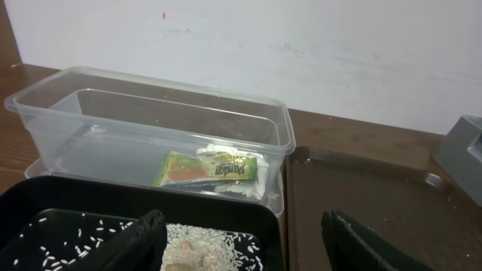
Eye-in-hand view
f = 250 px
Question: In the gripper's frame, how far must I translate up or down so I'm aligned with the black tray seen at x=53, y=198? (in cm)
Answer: down by 10.6 cm

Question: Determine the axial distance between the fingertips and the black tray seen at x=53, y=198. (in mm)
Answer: 136 mm

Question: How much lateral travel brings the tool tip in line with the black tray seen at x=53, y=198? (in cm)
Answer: left by 20.7 cm

